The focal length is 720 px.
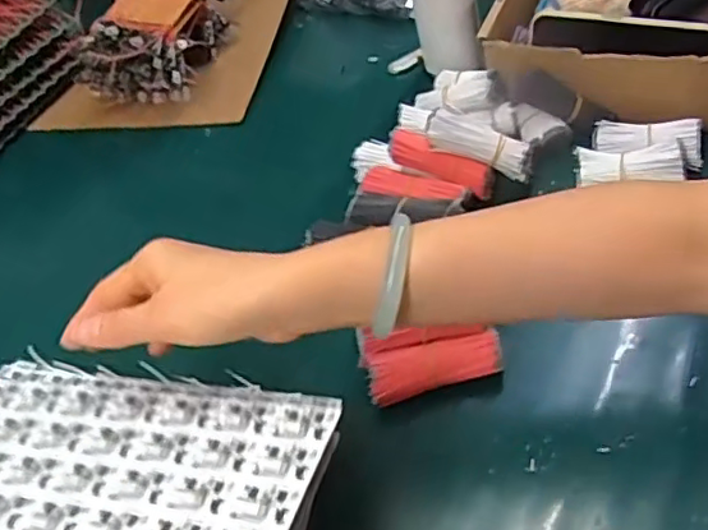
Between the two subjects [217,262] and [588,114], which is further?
[588,114]

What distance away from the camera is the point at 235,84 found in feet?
2.63

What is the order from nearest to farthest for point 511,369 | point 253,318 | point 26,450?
point 253,318 → point 26,450 → point 511,369

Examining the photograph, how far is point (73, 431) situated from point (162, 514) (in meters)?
0.09

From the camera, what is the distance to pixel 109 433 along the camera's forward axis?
422 millimetres

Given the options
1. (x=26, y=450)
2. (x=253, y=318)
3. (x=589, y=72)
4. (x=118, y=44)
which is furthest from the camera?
(x=118, y=44)

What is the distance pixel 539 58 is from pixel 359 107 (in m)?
0.23

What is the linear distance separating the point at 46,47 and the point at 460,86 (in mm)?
492

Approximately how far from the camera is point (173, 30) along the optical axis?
79.7 centimetres

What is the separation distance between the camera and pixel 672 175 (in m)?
0.54

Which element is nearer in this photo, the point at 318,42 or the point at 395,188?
the point at 395,188

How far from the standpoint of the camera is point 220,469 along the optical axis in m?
0.38

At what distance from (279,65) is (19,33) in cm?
27.5

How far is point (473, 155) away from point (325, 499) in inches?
11.25

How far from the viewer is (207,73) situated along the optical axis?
842 millimetres

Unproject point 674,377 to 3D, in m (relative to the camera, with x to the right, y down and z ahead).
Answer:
(0.213, 0.075, 0.457)

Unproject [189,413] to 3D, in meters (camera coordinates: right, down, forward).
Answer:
(-0.086, 0.079, 0.415)

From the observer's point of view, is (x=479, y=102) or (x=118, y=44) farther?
(x=118, y=44)

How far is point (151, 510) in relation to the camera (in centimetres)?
37.3

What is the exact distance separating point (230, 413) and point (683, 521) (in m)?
0.26

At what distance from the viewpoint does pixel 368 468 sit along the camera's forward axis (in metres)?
0.49

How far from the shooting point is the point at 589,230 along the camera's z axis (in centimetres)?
35.0

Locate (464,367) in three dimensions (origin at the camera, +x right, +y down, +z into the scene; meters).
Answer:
(0.076, 0.068, 0.480)
